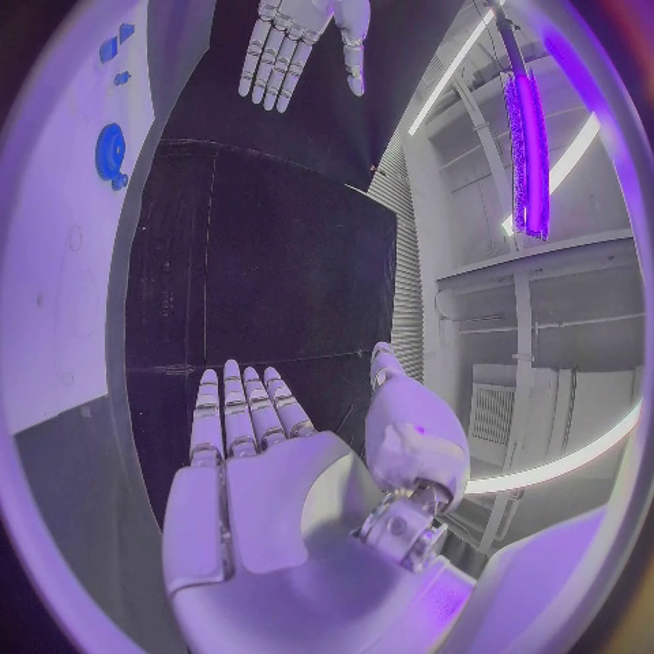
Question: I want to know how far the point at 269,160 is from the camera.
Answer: 29.6 inches, roughly.

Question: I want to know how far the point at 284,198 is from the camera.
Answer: 31.4 inches, roughly.

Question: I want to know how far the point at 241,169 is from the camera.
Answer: 27.7 inches, roughly.

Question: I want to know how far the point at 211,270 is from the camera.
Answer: 27.1 inches, roughly.

